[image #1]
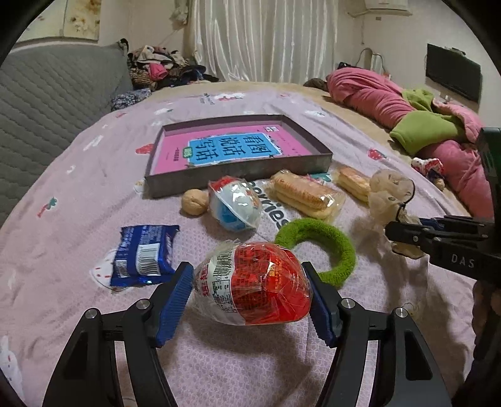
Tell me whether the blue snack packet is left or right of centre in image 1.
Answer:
left
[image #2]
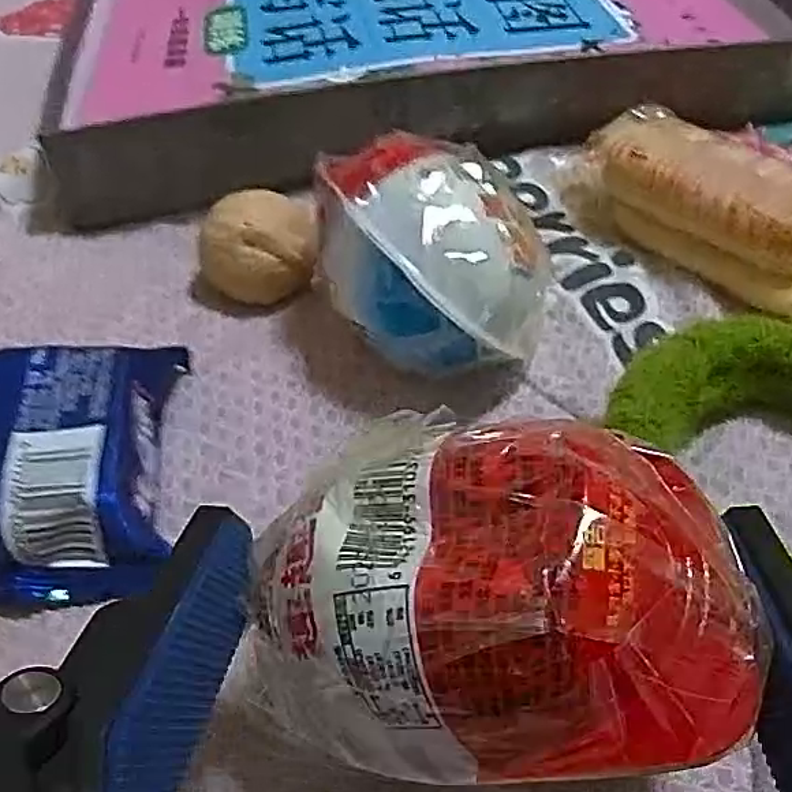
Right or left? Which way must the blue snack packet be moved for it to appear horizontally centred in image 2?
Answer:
right
